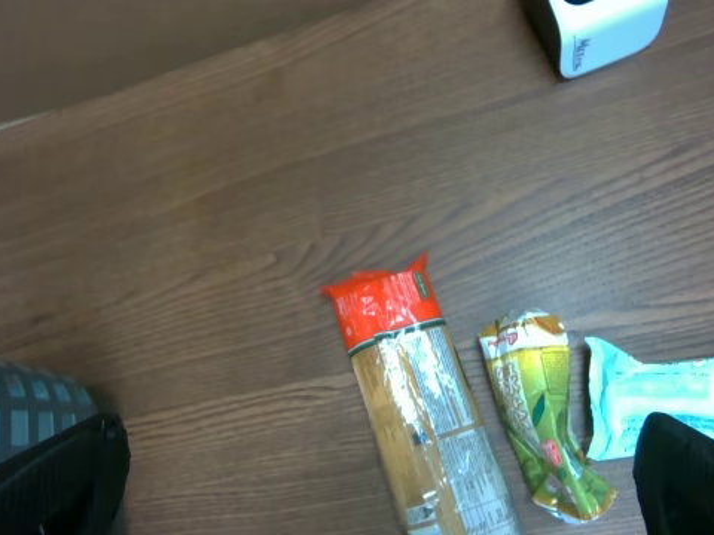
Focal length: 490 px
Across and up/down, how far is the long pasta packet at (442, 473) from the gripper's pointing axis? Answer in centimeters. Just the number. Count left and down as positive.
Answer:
(-4.8, 20.3)
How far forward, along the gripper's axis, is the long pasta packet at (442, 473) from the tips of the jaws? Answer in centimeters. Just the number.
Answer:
16.8
